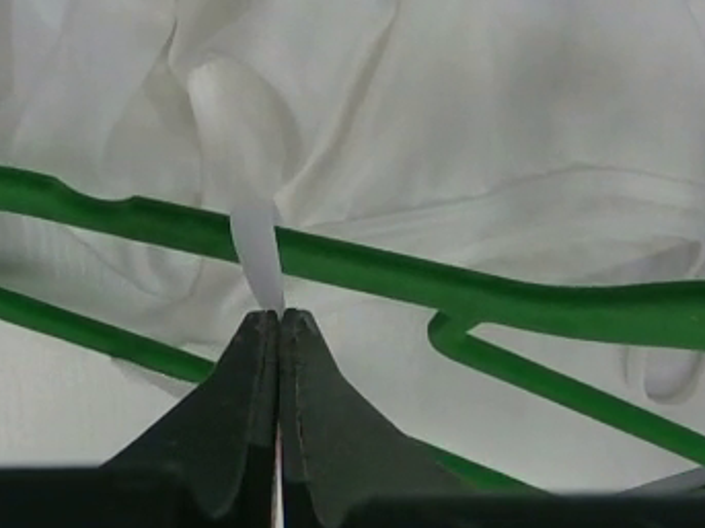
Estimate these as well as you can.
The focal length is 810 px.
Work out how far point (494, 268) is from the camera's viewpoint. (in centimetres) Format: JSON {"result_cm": 28.6}
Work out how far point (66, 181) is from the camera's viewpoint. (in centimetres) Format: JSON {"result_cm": 18.1}
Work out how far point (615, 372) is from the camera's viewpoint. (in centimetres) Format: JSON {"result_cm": 33.7}
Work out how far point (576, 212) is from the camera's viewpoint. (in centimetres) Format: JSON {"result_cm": 28.4}
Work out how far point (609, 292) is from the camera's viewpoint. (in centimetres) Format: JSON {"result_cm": 15.4}
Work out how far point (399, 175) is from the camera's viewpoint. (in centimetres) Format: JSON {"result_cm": 23.7}
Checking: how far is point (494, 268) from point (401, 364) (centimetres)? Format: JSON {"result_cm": 4.6}
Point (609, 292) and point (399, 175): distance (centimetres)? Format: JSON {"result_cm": 9.5}
